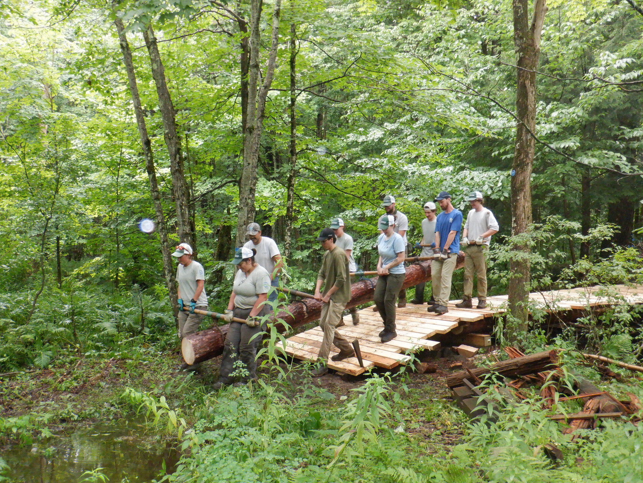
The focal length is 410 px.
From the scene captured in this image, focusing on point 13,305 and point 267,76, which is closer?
point 267,76

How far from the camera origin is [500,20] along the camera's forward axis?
481 inches

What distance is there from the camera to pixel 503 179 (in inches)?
393

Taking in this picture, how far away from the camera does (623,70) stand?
407 inches

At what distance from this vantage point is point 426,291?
14519mm

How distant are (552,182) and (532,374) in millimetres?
7200

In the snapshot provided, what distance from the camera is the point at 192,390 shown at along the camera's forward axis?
21.2ft

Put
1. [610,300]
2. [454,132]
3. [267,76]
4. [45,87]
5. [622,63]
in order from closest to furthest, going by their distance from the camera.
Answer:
[610,300]
[267,76]
[622,63]
[454,132]
[45,87]

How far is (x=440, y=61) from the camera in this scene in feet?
45.0

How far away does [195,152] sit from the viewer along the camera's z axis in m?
10.5

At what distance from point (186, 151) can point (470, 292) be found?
744cm

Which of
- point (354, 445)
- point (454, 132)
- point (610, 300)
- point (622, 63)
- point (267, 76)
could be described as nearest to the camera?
point (354, 445)

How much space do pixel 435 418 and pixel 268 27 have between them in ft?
26.9

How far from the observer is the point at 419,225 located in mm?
12665

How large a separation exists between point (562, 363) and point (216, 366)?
5663 mm

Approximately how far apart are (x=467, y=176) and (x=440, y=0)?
4.42 m

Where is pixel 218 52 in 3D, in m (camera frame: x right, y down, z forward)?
(-2.30, -4.23, 9.08)

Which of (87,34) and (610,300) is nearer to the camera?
(610,300)

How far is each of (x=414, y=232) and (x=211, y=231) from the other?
267 inches

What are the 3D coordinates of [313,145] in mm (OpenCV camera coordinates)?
(-196, -2385, 10128)

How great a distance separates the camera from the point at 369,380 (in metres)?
3.34

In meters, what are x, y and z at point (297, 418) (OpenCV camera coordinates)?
(-0.27, 1.98, 4.52)

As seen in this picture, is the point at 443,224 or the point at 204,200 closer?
the point at 443,224
